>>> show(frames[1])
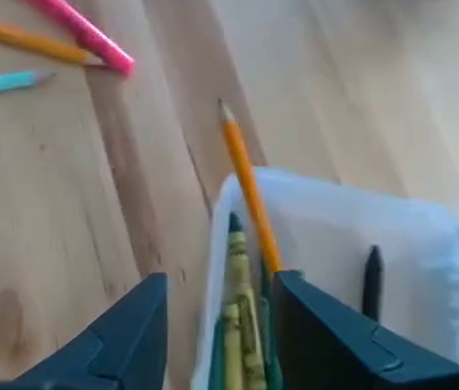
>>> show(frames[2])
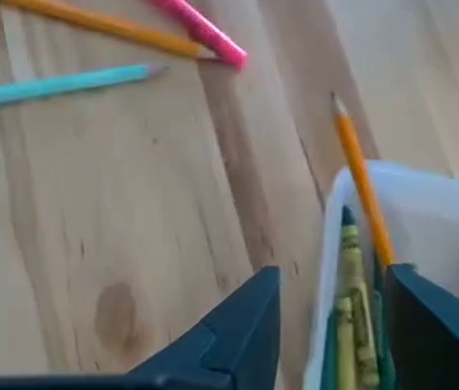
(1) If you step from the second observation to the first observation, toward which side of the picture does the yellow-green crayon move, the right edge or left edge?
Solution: left edge
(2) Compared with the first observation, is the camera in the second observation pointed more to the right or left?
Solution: left
